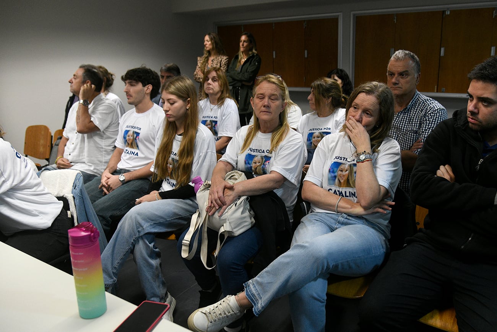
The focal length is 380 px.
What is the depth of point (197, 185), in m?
2.223
